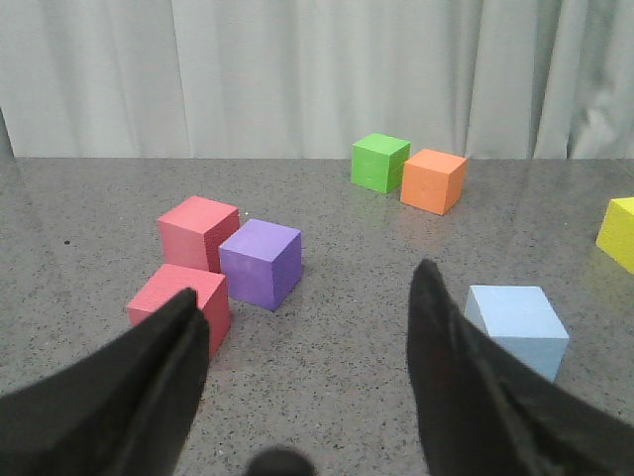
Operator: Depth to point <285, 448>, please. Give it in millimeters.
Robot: 350
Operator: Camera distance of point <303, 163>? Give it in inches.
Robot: 30.6
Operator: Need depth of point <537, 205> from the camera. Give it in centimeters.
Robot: 65.2
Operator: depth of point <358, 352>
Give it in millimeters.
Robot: 428
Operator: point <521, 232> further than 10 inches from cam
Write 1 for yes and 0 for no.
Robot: 1
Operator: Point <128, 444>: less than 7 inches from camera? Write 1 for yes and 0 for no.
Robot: 1
